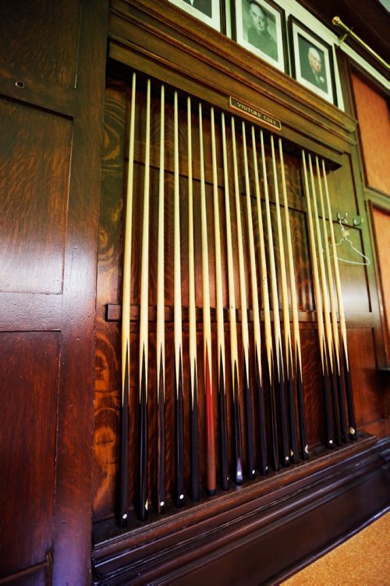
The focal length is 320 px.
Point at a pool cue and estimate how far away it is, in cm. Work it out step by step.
Position in the image: (127, 322)
Edge pixels: (121, 522), (133, 76)
Span in the image = sqrt((133 - 121)^2 + (522 - 76)^2) = 446 px
True span: about 128.6 cm
Distance = focal length * true span / span in the image = 320 * 128.6 / 446 = 92.3 cm
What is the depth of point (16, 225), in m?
0.829
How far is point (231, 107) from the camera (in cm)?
129.7
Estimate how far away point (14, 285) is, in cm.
80.8
